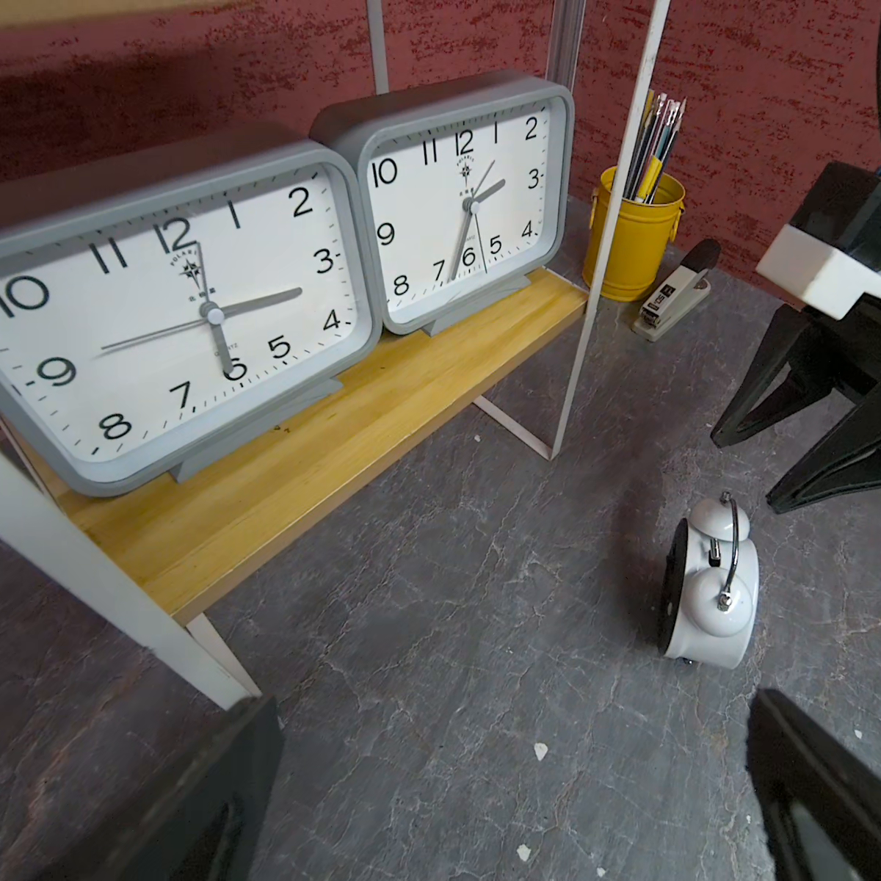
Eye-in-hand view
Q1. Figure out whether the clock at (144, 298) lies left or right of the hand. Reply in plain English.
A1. I'm going with left.

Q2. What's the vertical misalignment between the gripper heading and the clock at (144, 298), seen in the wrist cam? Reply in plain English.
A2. 4.8 cm up.

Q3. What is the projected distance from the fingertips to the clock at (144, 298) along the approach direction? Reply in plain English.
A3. The clock at (144, 298) is 12.3 cm ahead.

